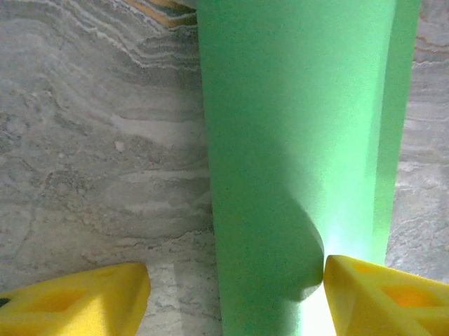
Estimate the left/right move needed to align the gripper with the green paper @ 298,108. Tell me briefly.
20 mm to the right, roughly.
What distance separates the green paper @ 298,108 from the camera? Tell me briefly.
Close to 86 mm.
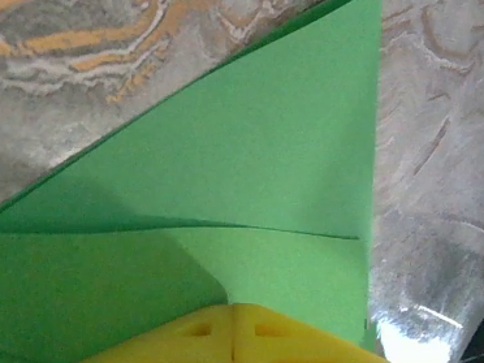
Estimate the left/right move needed to align the gripper with the green paper @ 51,301. Tell me briefly.
23 mm to the left, roughly.
What distance separates the green paper @ 51,301 from the camera? Tell me briefly.
Close to 64 mm.
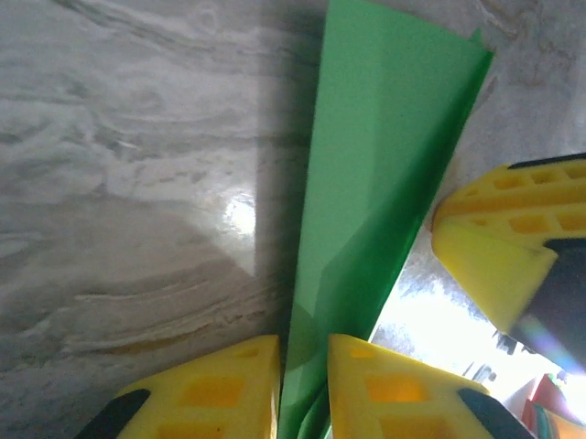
Estimate the left/right move needed to align the gripper with the green paper @ 401,78. Tell me briefly.
25 mm to the right, roughly.
What distance separates the green paper @ 401,78 from the camera? Tell me briefly.
Close to 93 mm.
